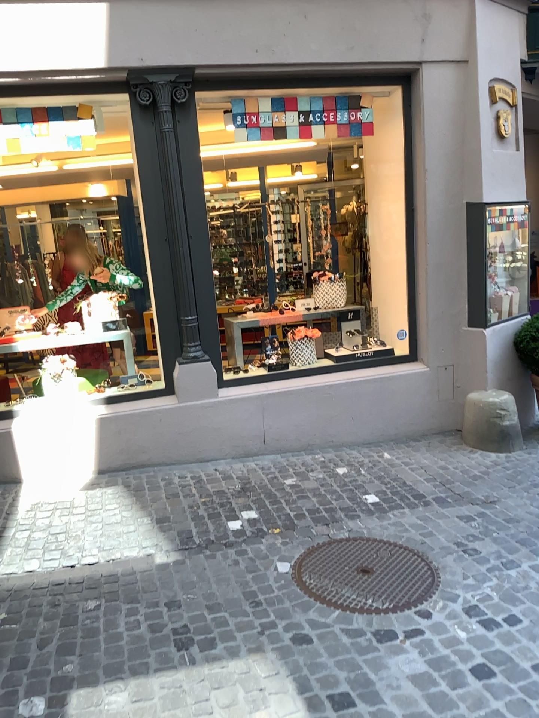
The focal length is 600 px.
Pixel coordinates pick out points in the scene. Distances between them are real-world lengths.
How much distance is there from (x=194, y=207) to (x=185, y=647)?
2958mm

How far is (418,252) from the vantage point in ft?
15.7

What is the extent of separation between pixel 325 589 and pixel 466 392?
2.61 metres

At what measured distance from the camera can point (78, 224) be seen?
4.68 m

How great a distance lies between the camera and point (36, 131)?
13.2ft

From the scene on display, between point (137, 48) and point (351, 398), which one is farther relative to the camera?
point (351, 398)

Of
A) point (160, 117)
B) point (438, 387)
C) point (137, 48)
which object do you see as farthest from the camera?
point (438, 387)

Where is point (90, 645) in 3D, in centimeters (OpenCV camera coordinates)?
(-75, 120, 249)

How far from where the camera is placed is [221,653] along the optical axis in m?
2.40

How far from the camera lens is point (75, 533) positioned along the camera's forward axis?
139 inches

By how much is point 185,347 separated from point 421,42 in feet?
9.26

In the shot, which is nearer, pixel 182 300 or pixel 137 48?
pixel 137 48

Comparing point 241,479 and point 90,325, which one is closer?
point 241,479

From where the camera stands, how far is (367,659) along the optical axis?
235cm

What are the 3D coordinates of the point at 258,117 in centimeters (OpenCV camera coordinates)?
(-9, -173, 434)

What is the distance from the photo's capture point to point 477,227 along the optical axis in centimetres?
473

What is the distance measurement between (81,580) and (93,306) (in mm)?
2543

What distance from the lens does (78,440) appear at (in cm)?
430

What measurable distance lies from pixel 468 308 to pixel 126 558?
10.6ft

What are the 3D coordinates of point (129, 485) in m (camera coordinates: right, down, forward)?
(-0.98, 0.89, 4.17)

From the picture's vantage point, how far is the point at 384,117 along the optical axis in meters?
4.84

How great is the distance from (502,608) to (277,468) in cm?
203

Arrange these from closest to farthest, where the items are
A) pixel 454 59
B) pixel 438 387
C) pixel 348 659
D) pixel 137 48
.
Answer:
1. pixel 348 659
2. pixel 137 48
3. pixel 454 59
4. pixel 438 387
